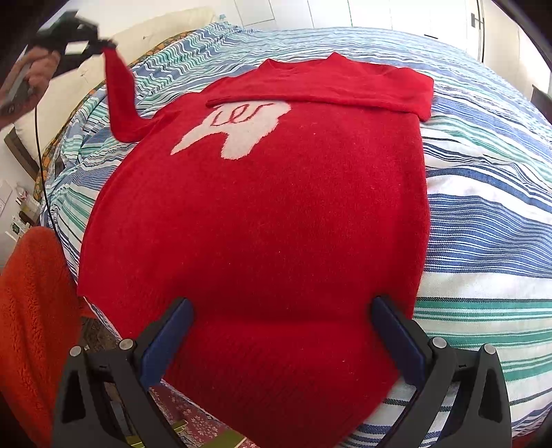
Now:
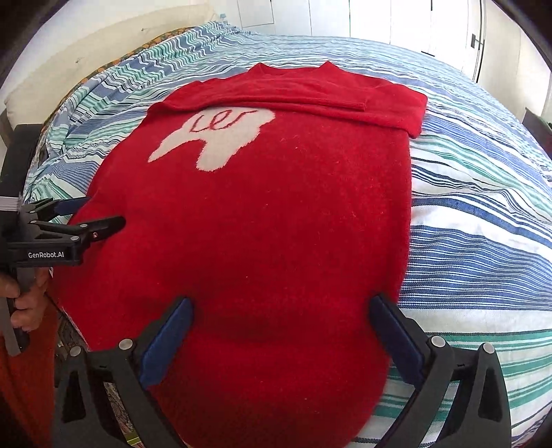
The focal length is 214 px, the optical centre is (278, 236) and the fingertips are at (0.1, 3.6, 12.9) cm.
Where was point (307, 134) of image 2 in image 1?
[324, 121]
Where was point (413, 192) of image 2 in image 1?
[426, 167]
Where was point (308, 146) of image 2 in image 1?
[325, 132]
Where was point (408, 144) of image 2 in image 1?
[419, 126]
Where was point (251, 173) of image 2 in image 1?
[275, 158]
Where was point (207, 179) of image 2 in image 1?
[231, 166]
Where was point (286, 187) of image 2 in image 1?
[303, 171]
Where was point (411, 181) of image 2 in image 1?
[424, 157]
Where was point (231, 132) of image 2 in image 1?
[252, 124]
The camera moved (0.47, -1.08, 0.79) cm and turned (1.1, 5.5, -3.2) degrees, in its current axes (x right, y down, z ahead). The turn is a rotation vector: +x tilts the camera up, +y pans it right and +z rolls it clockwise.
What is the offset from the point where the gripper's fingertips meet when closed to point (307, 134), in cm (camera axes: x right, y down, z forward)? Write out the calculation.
Match in image 1: (324, 121)
Lens distortion: too large to triangulate
Depth ≈ 15.3 cm
Right of the camera ≈ 2.3 cm
Down from the camera ≈ -8.0 cm
Offset = (right, down, depth) - fingertips = (2.3, -8.0, 15.3) - (0.1, 3.6, 12.9) = (2.2, -11.6, 2.4) cm
Is that point where the fingertips would close? no
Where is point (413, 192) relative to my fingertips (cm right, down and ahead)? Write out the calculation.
Match in image 1: (426, 167)
Lens distortion: too large to triangulate
Depth ≈ 12.0 cm
Right of the camera ≈ 9.0 cm
Down from the camera ≈ -3.0 cm
Offset = (right, down, depth) - fingertips = (9.0, -3.0, 12.0) - (0.1, 3.6, 12.9) = (8.9, -6.6, -0.9) cm
Is that point where the fingertips would close? no
